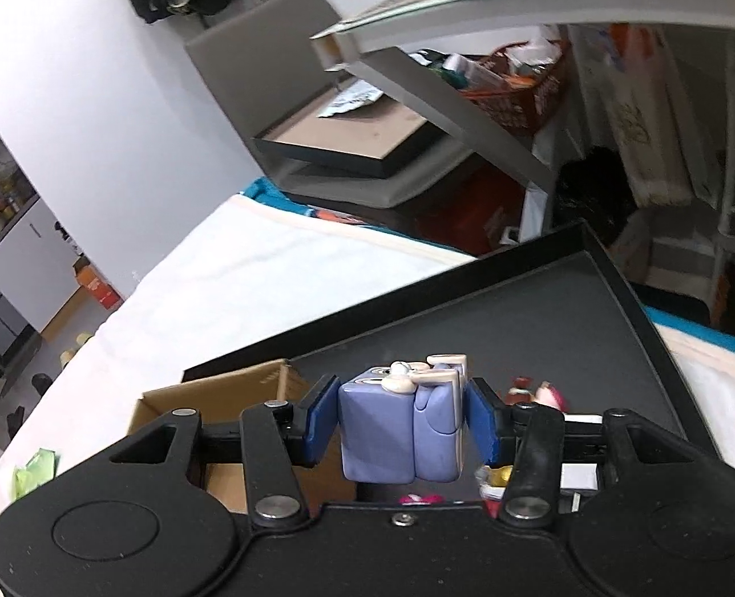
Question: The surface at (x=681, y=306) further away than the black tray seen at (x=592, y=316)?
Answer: yes

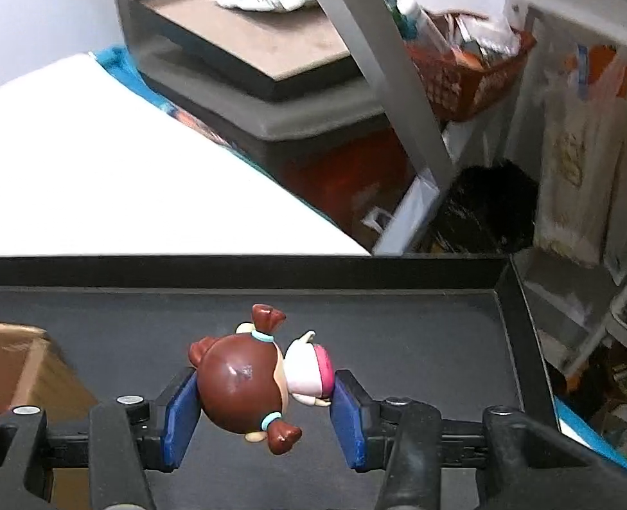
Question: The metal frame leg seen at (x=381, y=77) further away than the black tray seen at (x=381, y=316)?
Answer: yes

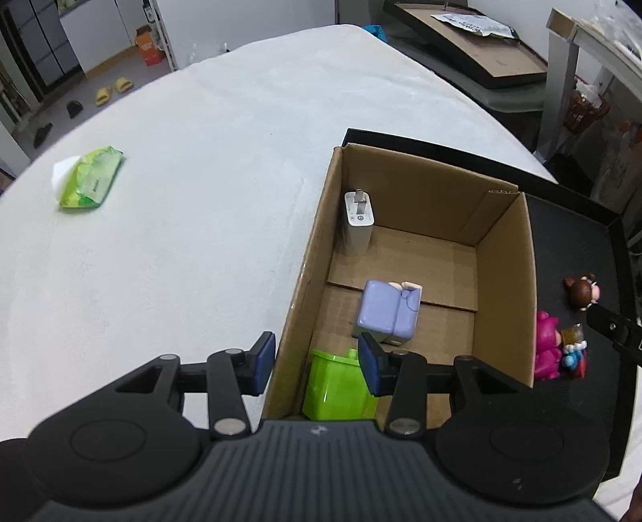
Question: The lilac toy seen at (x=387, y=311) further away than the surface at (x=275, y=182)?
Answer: no

